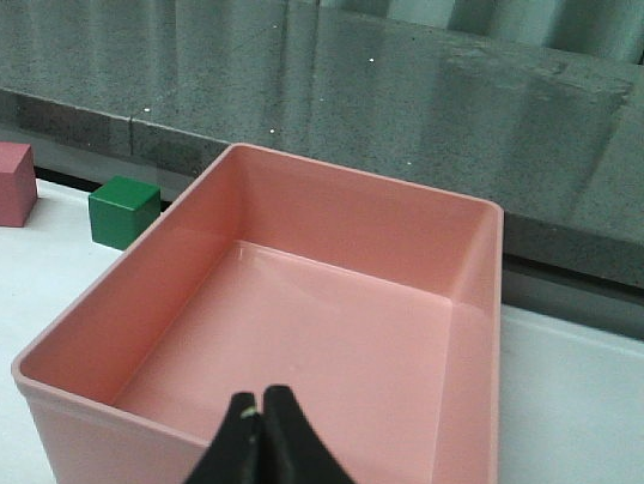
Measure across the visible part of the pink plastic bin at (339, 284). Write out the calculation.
True span ≈ 24.6 cm
Edges: (63, 312), (497, 375)
Span in pixels = √((497 − 63)² + (375 − 312)²) = 439 px
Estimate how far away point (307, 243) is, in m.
0.562
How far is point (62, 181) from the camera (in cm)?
64.3
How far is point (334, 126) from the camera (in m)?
0.612
